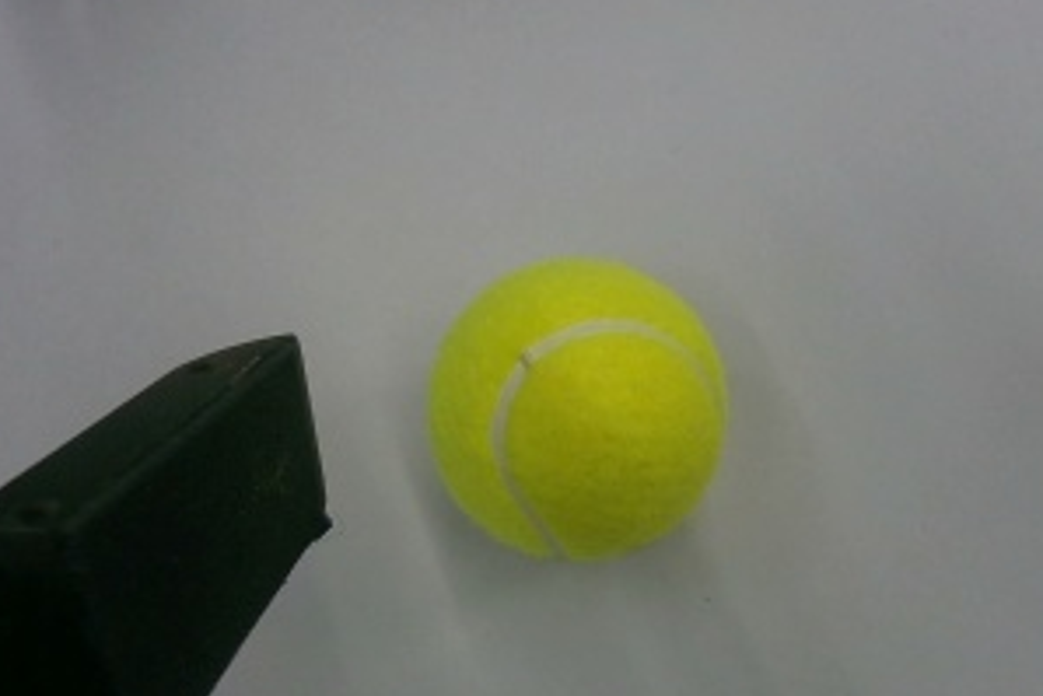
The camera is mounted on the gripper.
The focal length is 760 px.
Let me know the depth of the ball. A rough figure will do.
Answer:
6 inches.
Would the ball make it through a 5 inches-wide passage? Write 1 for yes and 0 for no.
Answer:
1
